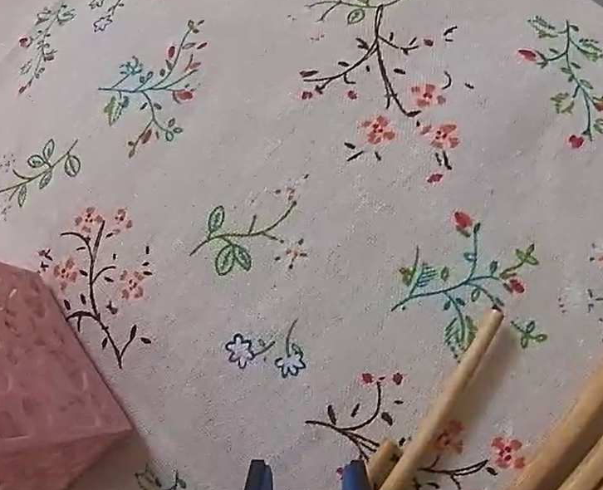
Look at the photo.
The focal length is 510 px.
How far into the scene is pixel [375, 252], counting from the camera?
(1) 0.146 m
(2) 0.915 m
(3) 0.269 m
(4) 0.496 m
1
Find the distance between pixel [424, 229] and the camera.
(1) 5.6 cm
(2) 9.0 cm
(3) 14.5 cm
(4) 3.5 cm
3
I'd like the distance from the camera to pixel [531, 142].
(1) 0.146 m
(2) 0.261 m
1
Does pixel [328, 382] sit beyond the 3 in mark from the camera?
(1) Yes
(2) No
1
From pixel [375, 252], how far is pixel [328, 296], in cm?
1.9 cm
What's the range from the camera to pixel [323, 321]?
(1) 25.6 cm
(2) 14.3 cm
2
